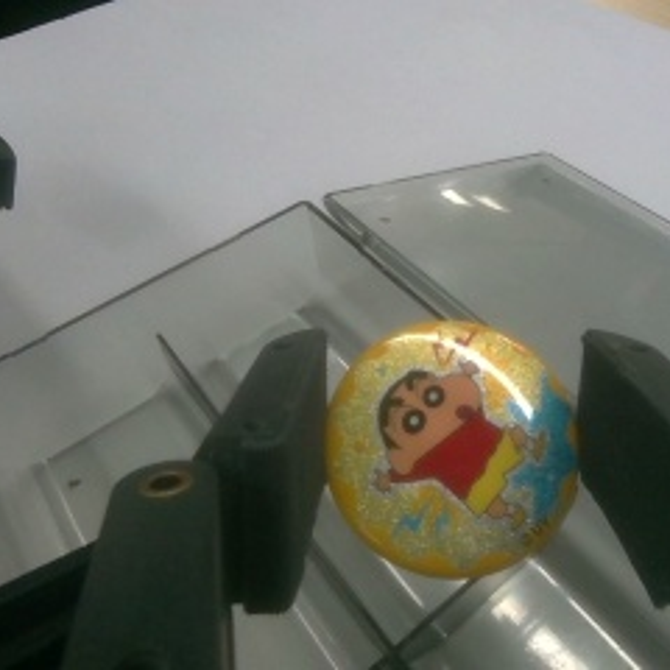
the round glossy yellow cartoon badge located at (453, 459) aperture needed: 37 mm
